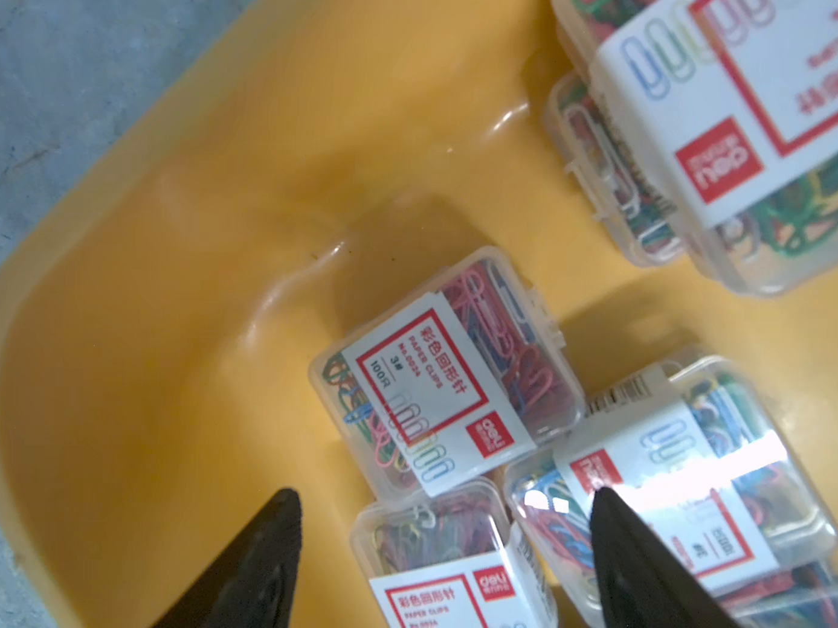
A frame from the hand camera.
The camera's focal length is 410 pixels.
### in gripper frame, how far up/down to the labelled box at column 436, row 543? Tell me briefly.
Move 3.9 cm down.

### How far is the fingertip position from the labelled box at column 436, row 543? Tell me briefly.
About 4.2 cm.

